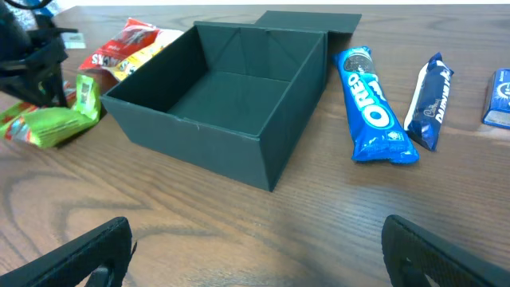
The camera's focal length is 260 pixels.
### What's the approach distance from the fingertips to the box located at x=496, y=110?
17.9 cm

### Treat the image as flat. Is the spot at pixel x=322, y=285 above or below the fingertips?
Below

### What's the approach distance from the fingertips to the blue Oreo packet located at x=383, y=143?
14.7 cm

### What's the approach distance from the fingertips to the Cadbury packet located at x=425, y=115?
17.8 cm

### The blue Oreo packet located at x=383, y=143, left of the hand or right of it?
Right

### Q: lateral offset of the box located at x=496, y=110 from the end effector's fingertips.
24.6 cm right

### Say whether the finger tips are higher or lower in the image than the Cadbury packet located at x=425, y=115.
Lower

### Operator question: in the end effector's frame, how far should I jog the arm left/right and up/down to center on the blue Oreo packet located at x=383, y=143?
12.1 cm right, 3.0 cm down

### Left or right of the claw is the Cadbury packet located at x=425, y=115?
Right

